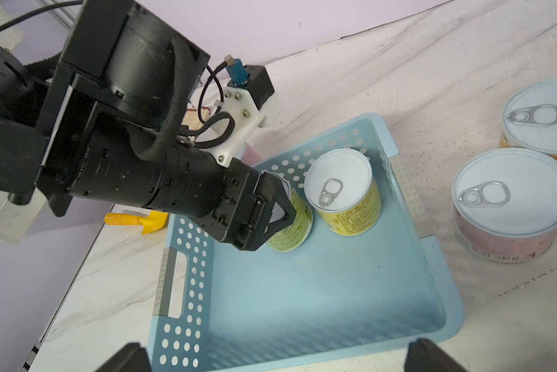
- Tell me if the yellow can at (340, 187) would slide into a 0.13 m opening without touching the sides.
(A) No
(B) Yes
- B
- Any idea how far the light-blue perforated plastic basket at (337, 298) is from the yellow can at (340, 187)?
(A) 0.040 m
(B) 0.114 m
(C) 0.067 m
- B
